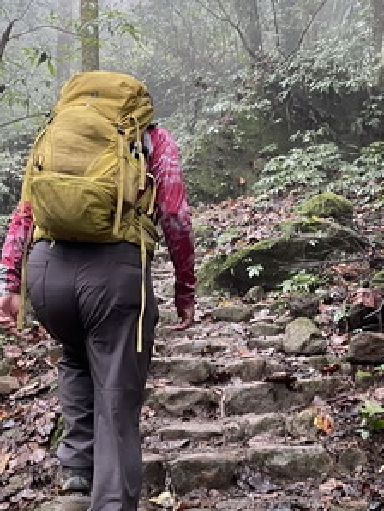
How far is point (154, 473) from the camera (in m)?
3.881
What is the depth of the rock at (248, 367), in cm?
516.0
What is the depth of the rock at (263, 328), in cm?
594.5
